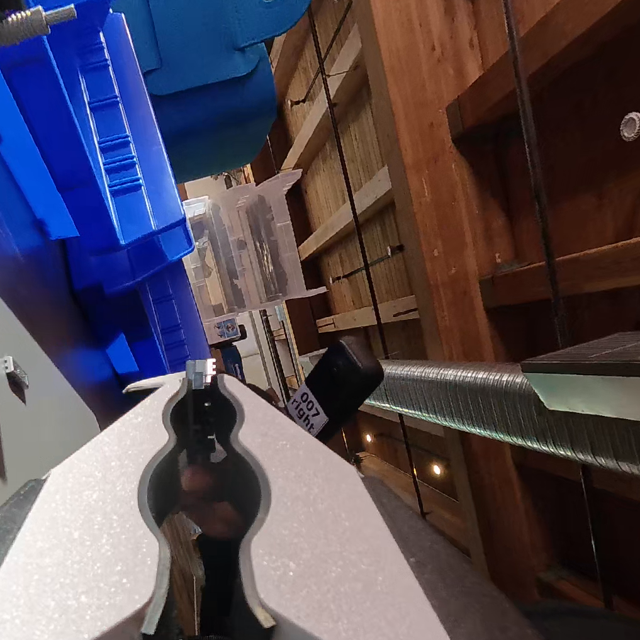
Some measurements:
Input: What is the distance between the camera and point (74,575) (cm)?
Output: 6.3cm
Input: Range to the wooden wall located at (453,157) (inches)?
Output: 168.7in
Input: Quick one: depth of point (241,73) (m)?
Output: 0.640m
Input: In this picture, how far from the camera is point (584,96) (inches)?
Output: 139.7in
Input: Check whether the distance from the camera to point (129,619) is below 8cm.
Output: yes
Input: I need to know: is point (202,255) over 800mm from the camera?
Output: yes
